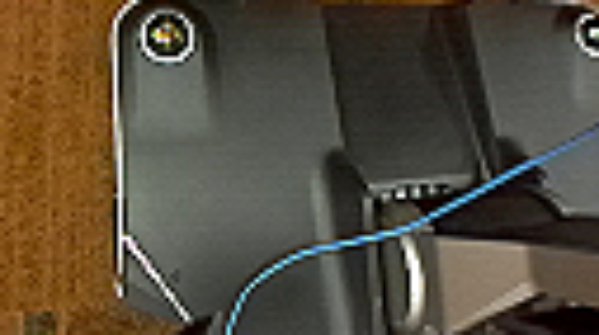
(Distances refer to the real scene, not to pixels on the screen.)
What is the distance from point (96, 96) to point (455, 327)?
0.60 meters

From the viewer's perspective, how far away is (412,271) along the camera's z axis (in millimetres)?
364

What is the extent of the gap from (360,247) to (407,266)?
53 mm

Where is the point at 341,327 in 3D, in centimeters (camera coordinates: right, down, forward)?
(3.9, 14.9, 40.8)

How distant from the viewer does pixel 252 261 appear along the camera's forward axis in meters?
0.41

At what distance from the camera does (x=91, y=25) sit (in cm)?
67.2

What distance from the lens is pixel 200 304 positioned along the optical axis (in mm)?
395

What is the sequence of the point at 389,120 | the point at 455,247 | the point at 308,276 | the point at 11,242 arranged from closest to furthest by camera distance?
the point at 455,247
the point at 308,276
the point at 389,120
the point at 11,242

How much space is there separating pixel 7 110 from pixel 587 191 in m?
0.82

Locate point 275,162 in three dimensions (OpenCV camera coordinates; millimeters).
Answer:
(-24, -5, 433)

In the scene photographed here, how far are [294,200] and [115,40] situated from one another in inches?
9.56

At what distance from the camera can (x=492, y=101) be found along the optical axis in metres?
0.53

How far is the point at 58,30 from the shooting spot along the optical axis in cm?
65.9

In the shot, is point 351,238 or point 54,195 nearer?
point 351,238

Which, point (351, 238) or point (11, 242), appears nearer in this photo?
point (351, 238)

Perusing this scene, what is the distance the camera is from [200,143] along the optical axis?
1.385 ft

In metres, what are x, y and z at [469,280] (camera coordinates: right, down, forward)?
(0.121, 0.081, 0.315)

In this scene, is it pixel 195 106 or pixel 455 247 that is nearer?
pixel 455 247

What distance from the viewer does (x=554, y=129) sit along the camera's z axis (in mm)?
544

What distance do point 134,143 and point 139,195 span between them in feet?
0.17

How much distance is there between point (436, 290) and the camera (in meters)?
0.34

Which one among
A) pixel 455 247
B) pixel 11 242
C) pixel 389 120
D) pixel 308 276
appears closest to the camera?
pixel 455 247

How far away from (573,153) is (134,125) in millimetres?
514
